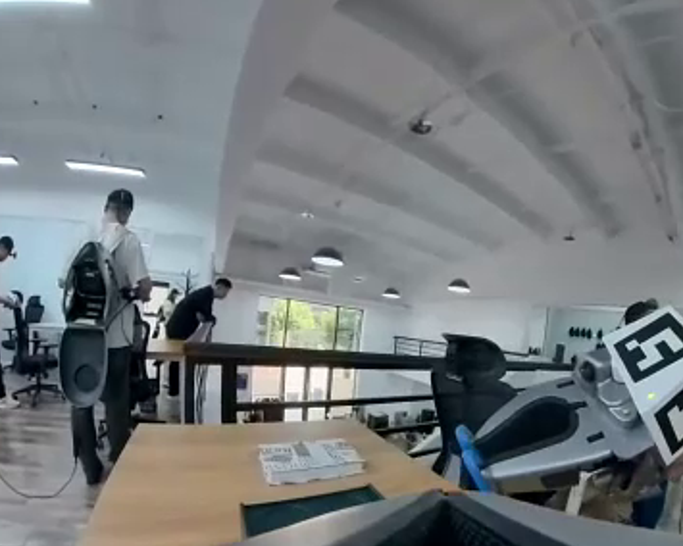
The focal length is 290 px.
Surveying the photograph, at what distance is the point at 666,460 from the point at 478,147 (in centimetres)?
432.6

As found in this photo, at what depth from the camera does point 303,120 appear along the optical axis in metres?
3.94

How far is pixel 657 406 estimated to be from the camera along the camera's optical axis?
0.09 metres

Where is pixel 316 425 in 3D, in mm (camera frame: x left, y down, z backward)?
(121, 566, -1026)

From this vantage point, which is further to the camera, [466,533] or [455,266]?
[455,266]

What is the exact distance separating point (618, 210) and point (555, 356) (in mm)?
3167

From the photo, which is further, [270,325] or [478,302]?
[270,325]

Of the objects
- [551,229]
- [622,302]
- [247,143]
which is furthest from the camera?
[551,229]

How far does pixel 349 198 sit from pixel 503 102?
333.8 centimetres

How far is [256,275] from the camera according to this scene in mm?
7451

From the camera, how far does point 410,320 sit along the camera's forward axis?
22.542 feet

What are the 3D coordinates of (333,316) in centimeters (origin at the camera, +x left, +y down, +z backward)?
(20.5, 103.4, -720.4)

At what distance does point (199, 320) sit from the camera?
346.4 centimetres

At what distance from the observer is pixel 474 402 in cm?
91.0

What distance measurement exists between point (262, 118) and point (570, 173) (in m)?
3.86

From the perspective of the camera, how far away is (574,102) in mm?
2265

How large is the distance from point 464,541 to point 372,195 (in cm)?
541.4

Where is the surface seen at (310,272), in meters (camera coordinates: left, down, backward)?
(0.742, -0.030, -7.378)

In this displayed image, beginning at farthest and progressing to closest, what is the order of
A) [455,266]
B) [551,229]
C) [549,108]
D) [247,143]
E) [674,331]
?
1. [455,266]
2. [551,229]
3. [549,108]
4. [247,143]
5. [674,331]

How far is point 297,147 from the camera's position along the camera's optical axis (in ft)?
15.06

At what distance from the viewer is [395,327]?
695.9 cm

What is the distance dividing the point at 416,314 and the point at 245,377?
198.18 inches

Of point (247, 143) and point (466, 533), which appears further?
point (247, 143)
